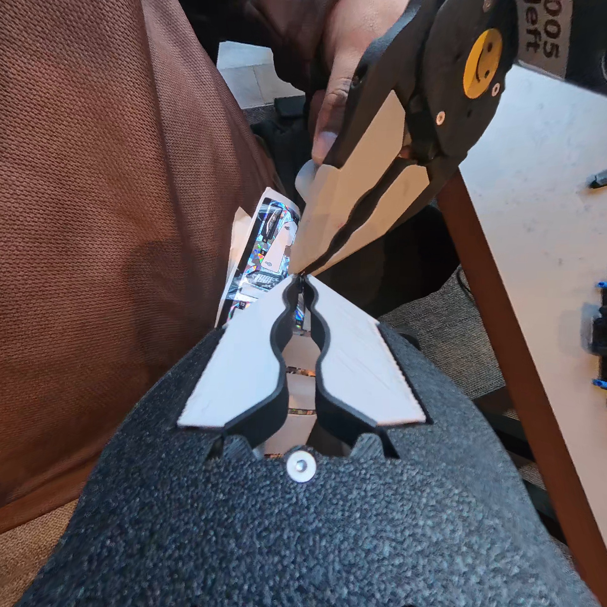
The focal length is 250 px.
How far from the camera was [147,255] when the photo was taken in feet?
0.34

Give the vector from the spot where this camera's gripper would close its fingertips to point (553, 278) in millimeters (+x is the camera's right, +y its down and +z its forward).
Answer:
(204, -6, 55)

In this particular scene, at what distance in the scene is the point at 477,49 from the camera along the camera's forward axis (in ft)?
0.39

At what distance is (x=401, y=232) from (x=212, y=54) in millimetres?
283

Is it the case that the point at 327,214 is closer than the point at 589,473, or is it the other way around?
the point at 327,214

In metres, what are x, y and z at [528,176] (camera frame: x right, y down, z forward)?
(0.193, -0.109, 0.218)

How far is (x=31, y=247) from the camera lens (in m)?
0.08

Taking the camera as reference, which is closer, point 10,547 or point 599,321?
point 599,321

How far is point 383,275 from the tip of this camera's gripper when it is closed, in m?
0.23

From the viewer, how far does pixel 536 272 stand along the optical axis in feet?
0.68

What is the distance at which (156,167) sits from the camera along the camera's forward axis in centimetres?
9.5

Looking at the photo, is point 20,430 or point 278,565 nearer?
point 278,565

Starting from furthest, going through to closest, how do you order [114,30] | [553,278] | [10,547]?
[10,547], [553,278], [114,30]

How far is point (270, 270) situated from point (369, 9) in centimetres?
14.4

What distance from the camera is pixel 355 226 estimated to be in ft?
0.49

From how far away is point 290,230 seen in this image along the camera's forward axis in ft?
0.54

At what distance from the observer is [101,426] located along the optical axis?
0.12 meters

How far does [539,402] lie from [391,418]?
0.21 meters

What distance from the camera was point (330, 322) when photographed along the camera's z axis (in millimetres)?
99

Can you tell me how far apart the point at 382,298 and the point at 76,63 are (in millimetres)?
368

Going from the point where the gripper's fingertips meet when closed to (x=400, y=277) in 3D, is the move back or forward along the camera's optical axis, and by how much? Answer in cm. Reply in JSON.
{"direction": "forward", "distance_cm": 20.7}

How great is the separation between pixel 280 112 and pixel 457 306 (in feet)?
3.14

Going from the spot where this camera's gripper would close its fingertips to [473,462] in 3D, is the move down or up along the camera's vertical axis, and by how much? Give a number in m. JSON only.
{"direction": "down", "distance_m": 0.049}

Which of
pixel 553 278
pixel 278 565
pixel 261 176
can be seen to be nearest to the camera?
pixel 278 565

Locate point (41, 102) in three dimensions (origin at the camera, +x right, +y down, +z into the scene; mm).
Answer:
(-76, -58, 74)

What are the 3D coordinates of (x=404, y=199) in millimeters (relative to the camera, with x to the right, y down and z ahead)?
(61, -63, 153)
